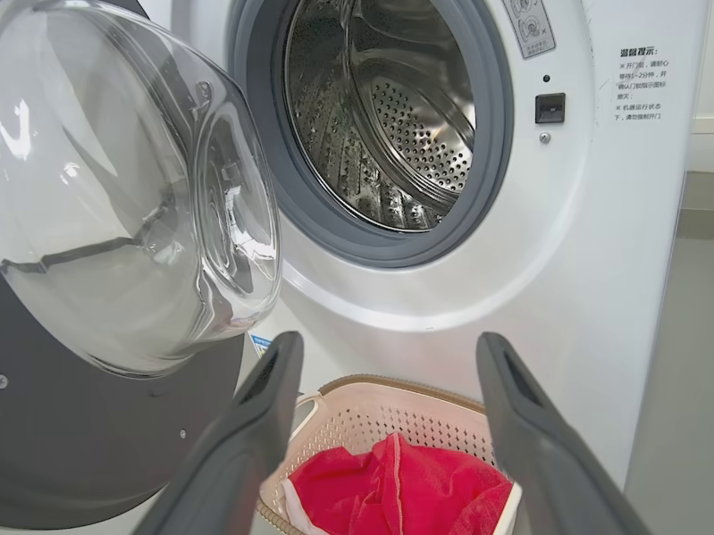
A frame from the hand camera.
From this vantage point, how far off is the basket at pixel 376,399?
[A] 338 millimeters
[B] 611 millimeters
[B]
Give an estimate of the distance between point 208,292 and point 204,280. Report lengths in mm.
10 millimeters
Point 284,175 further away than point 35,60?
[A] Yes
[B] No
[A]
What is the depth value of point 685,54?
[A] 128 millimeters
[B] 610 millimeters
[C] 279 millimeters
[C]
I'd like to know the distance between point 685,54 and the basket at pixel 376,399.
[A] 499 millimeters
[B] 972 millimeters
[A]
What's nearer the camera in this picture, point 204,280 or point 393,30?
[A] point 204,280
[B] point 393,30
[A]
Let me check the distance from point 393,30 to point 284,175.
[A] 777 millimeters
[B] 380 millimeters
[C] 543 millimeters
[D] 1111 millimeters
[B]
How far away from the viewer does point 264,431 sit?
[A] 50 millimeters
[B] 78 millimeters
[B]
